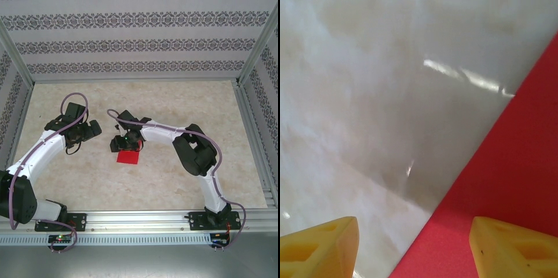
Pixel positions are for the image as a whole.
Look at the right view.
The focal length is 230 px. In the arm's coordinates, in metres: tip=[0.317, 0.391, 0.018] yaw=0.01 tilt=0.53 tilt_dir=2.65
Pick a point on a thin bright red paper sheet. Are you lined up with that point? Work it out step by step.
Thin bright red paper sheet: pixel (542, 145)
Going straight down, the gripper lands at: (426, 216)
Error right in the image ≈ 0.042 m
Error up in the image ≈ 0.037 m
Image right, in the arm's axes = (cos(yaw), sin(yaw)) = (cos(0.01), sin(0.01)) = (1.000, 0.010)
Image up, in the arm's axes = (-sin(yaw), cos(yaw)) = (-0.010, 1.000)
Move = error right · image right + error up · image up = 0.042 · (1.000, 0.010) + 0.037 · (-0.010, 1.000) = (0.042, 0.037) m
Goal = tip + move = (0.317, 0.391) + (0.042, 0.037) = (0.359, 0.428) m
Length of the move = √(0.042² + 0.037²) = 0.056 m
Lined up (within 0.02 m)? 0.056 ≥ 0.02, so no
